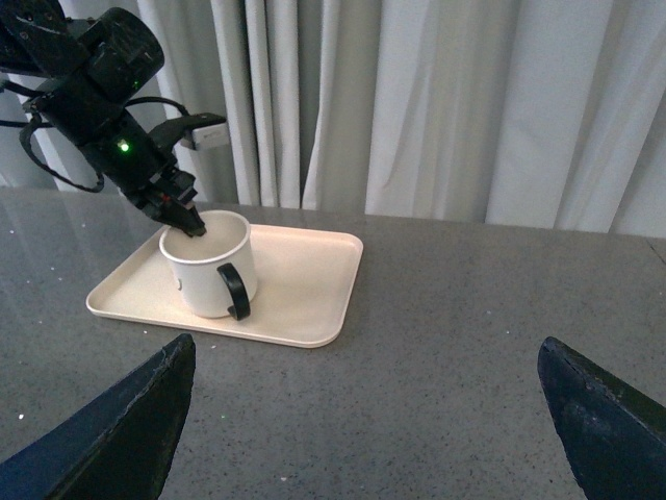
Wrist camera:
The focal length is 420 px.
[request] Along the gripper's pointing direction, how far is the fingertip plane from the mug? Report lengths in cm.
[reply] 27.7 cm
